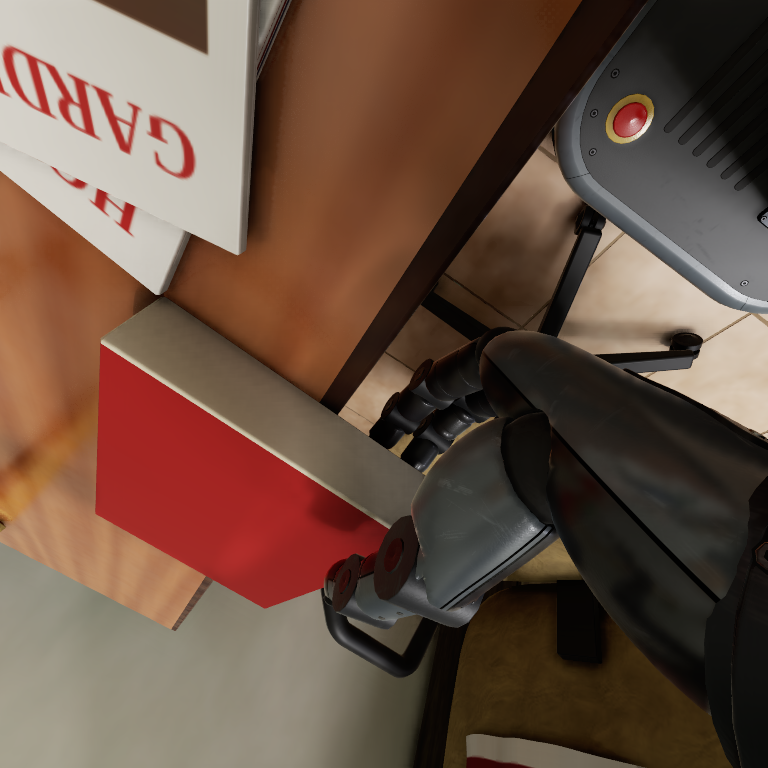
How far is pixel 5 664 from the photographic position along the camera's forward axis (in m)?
0.813

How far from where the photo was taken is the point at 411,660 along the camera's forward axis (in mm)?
691

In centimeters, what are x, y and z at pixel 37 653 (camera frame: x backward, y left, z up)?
(-84.2, 74.8, -58.2)

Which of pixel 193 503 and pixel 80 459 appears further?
pixel 80 459

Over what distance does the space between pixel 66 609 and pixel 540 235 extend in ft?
4.383

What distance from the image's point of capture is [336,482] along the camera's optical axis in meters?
0.150

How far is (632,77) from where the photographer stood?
1.390 feet

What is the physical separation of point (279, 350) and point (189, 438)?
5.1cm

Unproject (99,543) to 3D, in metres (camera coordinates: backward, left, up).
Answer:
(-0.478, 0.349, -0.196)

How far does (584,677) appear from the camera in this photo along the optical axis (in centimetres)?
58.4

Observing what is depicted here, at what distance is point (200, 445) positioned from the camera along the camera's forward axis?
0.158m

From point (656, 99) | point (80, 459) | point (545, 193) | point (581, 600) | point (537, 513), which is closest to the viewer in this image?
point (537, 513)

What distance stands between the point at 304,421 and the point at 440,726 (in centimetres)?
124.6

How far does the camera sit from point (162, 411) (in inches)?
5.87

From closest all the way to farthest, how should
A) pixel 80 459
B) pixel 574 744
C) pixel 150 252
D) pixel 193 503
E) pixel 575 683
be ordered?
1. pixel 150 252
2. pixel 193 503
3. pixel 80 459
4. pixel 574 744
5. pixel 575 683

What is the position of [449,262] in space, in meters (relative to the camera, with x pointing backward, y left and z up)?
(-0.111, -0.019, 0.035)

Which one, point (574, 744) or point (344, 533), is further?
point (574, 744)

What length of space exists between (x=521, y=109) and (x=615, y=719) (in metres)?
0.739

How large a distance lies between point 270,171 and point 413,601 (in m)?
0.120

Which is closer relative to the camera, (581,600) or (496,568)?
(496,568)

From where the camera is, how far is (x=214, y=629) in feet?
3.295

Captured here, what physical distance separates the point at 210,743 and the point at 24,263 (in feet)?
3.779

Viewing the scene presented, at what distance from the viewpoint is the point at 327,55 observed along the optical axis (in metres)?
0.087
